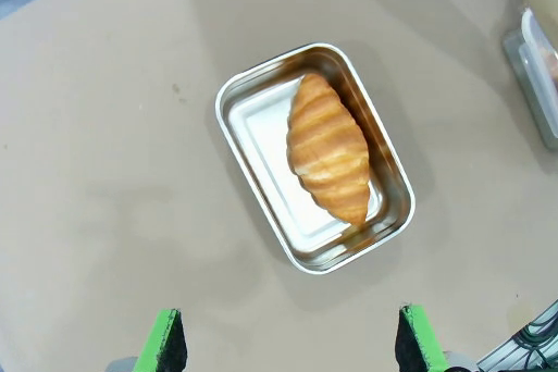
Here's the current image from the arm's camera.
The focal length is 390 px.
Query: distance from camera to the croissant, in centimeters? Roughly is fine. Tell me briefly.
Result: Around 34 cm.
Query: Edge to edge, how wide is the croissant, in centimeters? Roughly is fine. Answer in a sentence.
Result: I'd put it at 7 cm.
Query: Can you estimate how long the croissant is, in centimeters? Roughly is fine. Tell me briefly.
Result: Estimated 13 cm.
